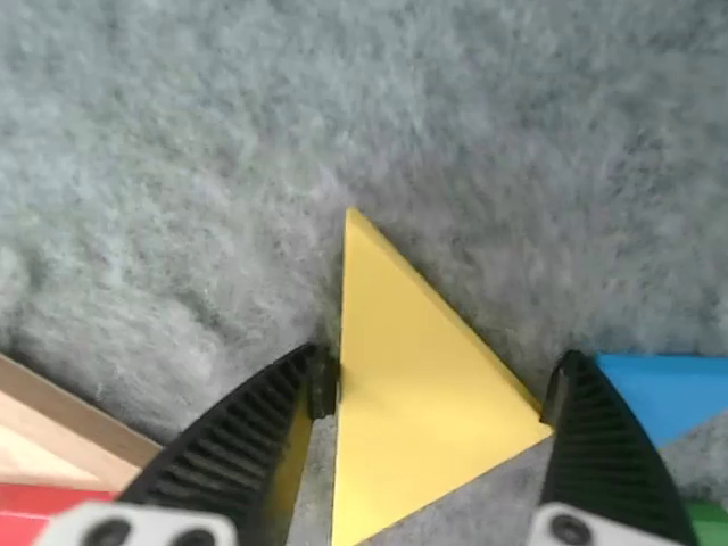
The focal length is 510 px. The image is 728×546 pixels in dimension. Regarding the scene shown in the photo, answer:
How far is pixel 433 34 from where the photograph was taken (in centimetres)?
8.9

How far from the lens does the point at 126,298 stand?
111 millimetres

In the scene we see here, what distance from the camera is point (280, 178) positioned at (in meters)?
0.100

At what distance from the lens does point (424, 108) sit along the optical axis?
9.4 cm

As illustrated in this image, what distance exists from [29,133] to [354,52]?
0.063 metres

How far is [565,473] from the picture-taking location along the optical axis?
0.084 metres

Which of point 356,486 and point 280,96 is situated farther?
point 356,486

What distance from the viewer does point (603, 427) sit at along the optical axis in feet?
0.307

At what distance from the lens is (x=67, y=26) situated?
90mm

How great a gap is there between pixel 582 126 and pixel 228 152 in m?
0.067

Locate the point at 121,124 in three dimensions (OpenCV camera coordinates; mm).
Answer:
(-47, -28, 96)

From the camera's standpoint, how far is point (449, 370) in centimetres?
11.0

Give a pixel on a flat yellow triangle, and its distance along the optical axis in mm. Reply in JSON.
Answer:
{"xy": [398, 421], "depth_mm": 117}

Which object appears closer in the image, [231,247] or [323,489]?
[231,247]

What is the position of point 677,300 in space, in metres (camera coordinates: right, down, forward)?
(0.064, 0.006, 0.110)

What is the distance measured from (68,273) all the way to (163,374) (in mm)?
30

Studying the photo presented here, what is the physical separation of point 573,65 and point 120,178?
0.286 ft
